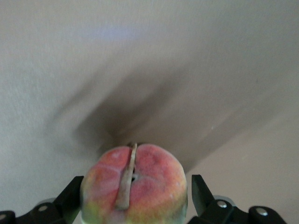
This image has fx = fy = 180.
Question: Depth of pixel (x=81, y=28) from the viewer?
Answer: Estimated at 12.3 centimetres.

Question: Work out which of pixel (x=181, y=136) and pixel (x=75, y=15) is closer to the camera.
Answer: Pixel (x=75, y=15) is nearer the lens.

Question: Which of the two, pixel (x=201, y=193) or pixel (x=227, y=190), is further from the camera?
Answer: pixel (x=227, y=190)

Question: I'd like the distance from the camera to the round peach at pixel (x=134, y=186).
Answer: Close to 11.8 centimetres.

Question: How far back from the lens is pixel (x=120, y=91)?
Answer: Somewhere near 14.3 centimetres.

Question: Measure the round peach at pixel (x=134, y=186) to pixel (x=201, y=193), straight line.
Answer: Looks like 4.5 centimetres.

